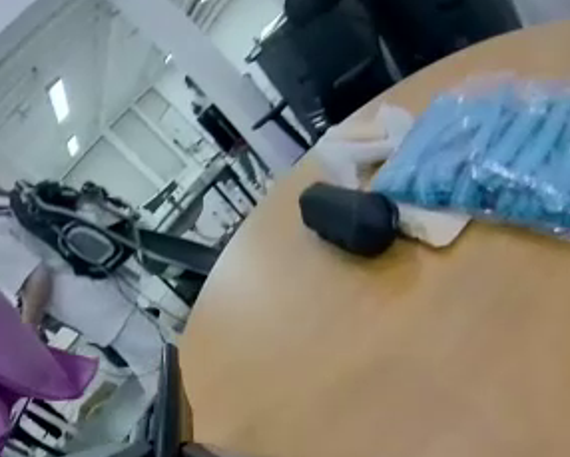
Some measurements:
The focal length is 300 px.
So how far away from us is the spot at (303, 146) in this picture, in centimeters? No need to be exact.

174

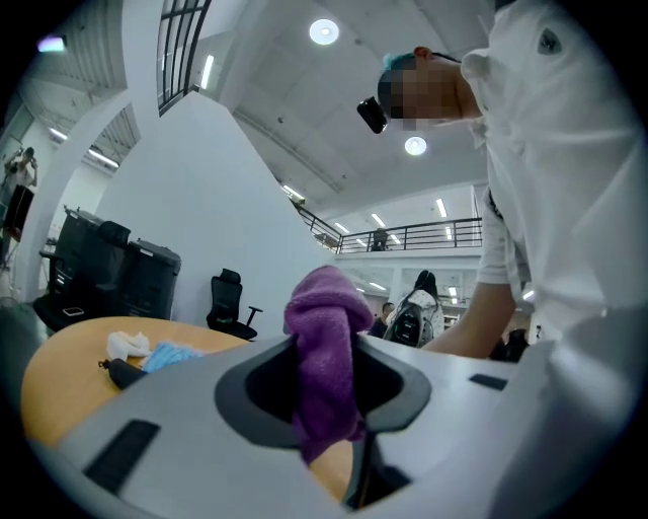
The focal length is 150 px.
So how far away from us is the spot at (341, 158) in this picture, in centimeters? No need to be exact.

458

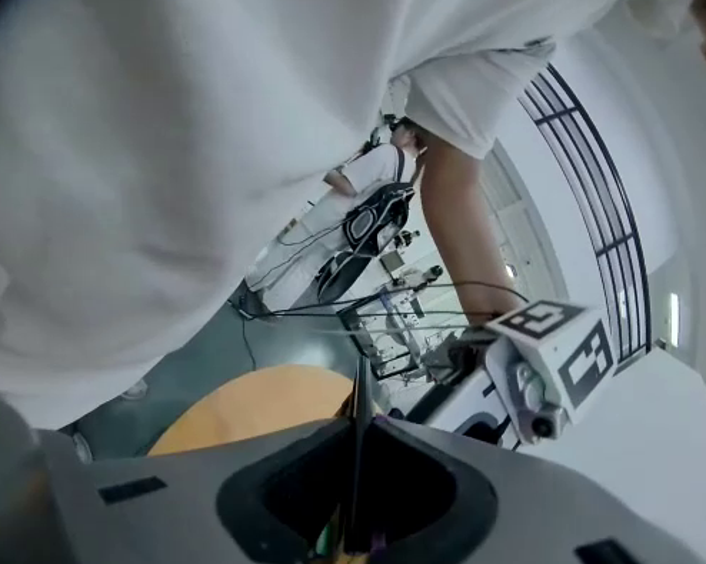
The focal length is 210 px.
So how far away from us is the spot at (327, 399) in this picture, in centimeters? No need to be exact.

57

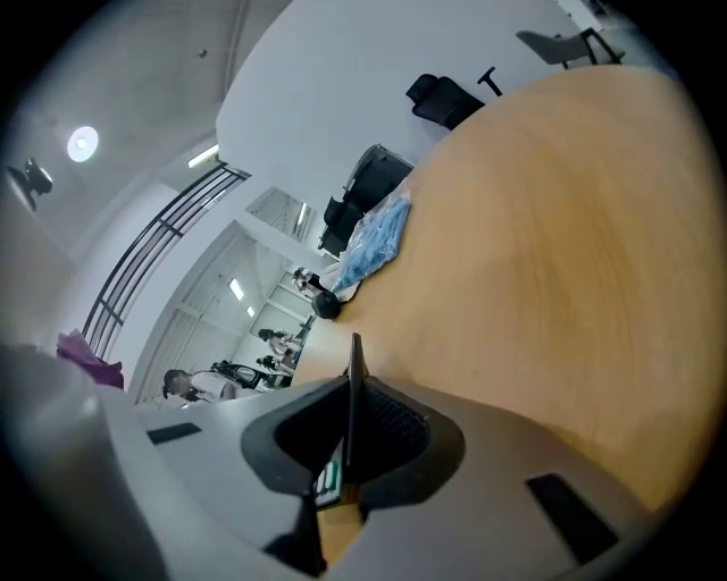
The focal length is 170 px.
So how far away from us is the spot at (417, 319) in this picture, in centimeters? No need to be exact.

16

